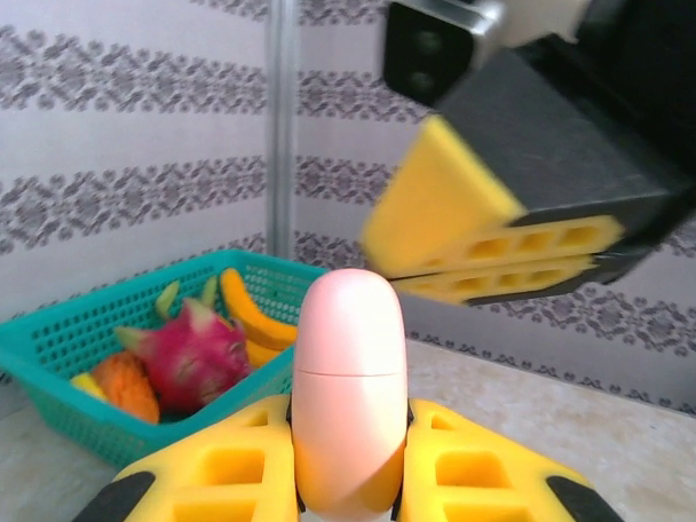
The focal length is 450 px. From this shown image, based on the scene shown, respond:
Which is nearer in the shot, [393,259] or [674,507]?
[393,259]

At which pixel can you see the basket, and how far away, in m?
(49, 379), 0.347 m

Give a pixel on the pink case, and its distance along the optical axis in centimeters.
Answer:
(349,385), 7.1 centimeters

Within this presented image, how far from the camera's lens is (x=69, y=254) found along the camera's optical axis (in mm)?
488

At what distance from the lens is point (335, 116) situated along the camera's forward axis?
0.719 meters

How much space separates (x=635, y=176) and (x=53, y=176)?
517 mm

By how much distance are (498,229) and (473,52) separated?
3.54 inches

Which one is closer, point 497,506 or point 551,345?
point 497,506

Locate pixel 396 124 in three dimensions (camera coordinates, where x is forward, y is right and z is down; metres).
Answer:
(0.678, 0.073, -0.206)

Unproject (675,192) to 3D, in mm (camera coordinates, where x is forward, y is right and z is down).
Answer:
(104, 76, -16)

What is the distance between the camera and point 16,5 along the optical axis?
403 mm

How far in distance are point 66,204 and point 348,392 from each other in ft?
1.677

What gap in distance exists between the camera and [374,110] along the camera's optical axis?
2.256ft

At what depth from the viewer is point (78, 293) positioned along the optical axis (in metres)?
0.507

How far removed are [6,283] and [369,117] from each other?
51.1 centimetres

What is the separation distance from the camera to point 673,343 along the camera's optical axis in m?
0.582

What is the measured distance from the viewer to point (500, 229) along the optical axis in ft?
0.335

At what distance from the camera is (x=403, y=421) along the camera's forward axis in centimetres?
7.4

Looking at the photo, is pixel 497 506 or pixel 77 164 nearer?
pixel 497 506
